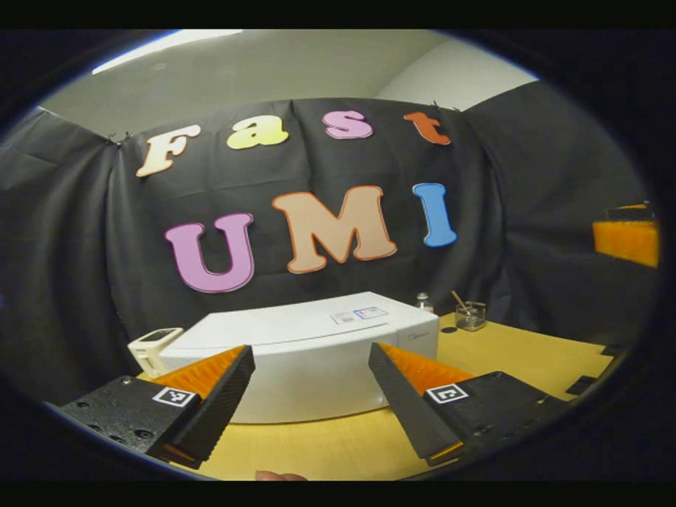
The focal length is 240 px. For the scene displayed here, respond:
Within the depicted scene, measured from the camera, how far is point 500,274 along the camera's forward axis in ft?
2.663

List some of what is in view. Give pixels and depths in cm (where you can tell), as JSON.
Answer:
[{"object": "microwave oven", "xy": [307, 359], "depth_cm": 27.9}, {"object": "wooden table", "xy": [521, 366]}]

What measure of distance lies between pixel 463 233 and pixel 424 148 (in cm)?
40.4

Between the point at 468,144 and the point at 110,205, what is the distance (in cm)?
149.0

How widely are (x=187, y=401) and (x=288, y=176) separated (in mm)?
721

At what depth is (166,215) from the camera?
0.601m

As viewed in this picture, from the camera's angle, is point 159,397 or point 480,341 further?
point 480,341

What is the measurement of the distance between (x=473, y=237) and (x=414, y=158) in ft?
1.313

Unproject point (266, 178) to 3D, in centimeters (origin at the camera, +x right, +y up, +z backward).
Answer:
(-21.4, 26.5, -67.1)

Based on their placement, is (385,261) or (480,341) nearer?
(480,341)

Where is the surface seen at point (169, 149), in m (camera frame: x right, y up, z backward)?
(-0.585, 0.439, -0.607)

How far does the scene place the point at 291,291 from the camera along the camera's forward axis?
675 mm

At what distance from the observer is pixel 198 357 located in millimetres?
239

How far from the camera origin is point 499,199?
0.829 metres

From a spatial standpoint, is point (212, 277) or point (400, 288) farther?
point (400, 288)

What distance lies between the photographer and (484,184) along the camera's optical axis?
0.820m

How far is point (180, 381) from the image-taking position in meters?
0.081

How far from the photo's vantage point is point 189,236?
2.030 feet
